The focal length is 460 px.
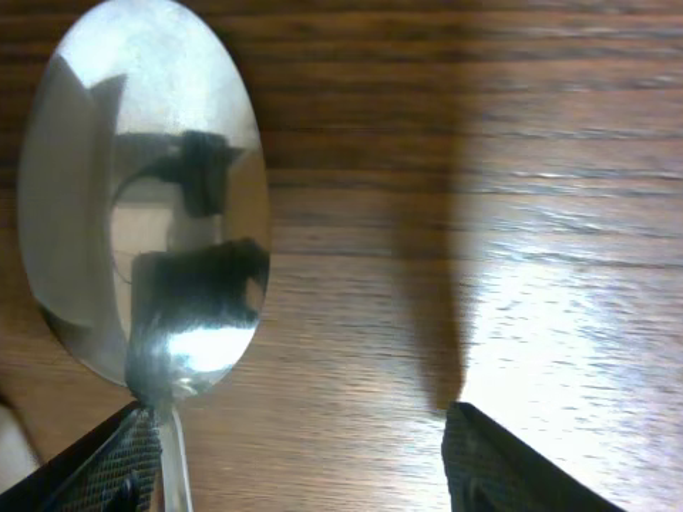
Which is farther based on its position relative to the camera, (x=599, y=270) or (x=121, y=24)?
(x=599, y=270)

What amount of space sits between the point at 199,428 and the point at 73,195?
0.215ft

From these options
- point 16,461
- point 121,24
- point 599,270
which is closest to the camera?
point 121,24

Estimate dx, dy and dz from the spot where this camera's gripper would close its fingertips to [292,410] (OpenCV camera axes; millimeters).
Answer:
(-2, 0, 9)

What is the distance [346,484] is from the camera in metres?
0.12

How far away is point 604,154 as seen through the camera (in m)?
0.07

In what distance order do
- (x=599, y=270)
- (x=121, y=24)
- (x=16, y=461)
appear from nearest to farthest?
(x=121, y=24) < (x=599, y=270) < (x=16, y=461)

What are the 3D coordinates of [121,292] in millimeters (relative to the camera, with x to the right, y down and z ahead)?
(-37, 6, 74)

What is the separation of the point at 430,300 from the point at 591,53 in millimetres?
45

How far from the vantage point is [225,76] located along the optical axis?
6.5 cm

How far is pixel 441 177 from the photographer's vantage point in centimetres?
7.4

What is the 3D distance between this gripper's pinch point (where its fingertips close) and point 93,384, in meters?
0.05

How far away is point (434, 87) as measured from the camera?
0.07 meters

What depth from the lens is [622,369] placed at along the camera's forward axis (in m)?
0.09

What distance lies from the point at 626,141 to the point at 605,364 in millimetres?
45

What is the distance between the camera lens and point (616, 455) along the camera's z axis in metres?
0.11

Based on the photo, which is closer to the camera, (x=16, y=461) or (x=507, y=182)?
(x=507, y=182)

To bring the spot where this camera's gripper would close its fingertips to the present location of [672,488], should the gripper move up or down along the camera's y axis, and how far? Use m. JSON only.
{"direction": "down", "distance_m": 0.018}

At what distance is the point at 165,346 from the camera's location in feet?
0.26

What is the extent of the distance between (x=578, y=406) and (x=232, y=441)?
77mm

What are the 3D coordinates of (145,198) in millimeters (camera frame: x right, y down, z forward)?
(-30, -9, 69)

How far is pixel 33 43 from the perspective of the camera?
6.5 cm

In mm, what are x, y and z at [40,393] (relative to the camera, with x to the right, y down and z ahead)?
(-73, 33, 104)

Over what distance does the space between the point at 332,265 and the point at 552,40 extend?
0.05 meters

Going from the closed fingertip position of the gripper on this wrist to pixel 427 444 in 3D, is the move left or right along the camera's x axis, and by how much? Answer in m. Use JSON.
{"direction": "right", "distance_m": 0.029}

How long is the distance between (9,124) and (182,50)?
0.113ft

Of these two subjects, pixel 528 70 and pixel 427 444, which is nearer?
pixel 528 70
